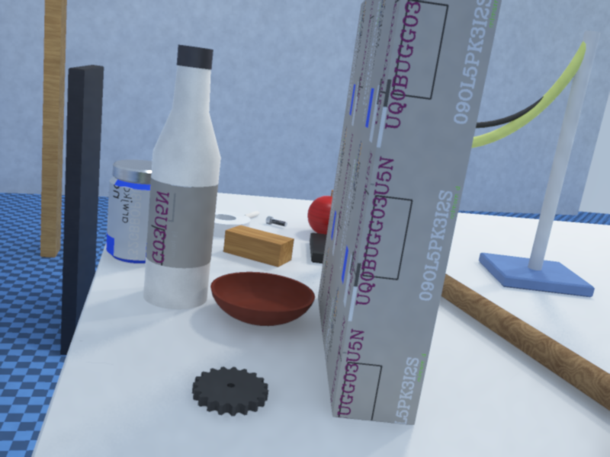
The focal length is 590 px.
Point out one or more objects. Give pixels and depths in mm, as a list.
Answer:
- bowl (261, 297): 574 mm
- bottle (184, 191): 506 mm
- gear (229, 391): 401 mm
- box (399, 196): 360 mm

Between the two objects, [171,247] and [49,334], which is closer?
[171,247]

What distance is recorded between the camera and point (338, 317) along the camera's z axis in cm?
43.1

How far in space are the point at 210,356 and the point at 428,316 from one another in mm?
178

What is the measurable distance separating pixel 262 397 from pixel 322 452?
60 millimetres

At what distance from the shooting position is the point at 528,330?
534 mm

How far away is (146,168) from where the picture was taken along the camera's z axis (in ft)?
2.026

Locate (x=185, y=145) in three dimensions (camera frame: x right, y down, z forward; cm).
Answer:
(-10.2, -7.0, 50.0)

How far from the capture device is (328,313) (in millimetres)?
497

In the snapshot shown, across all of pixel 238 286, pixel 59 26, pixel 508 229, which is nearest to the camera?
pixel 238 286

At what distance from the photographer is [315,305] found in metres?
0.587

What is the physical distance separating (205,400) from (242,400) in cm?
2.5

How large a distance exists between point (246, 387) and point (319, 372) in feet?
0.232

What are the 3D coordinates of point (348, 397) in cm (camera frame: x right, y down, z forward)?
(2.9, 11.4, 39.5)

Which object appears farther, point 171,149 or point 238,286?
point 238,286

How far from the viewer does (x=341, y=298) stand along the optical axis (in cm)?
42.3

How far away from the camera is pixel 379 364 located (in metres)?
0.389

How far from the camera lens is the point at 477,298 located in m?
0.599
